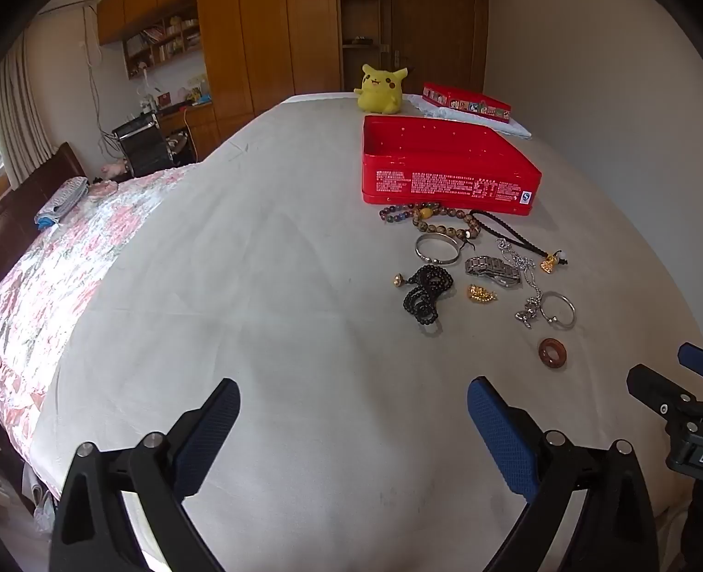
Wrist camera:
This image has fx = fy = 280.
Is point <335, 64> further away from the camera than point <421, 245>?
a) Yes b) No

a

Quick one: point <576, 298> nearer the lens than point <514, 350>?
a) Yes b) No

b

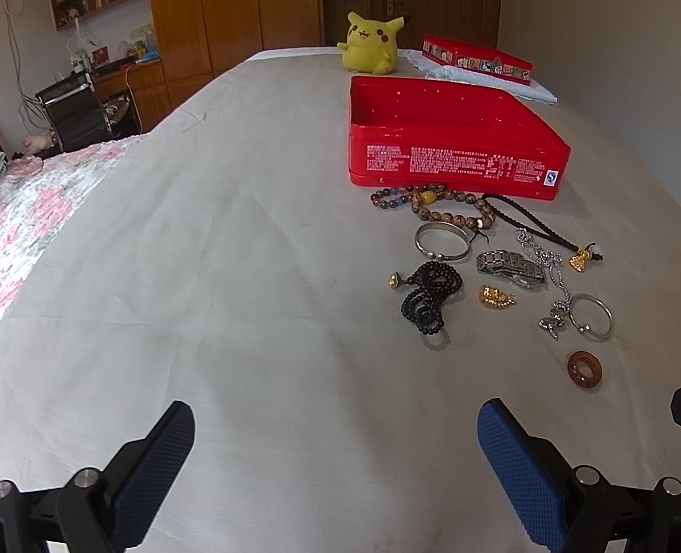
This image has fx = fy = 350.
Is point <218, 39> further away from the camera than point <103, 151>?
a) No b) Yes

b

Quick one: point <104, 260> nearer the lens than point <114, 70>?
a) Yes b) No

a

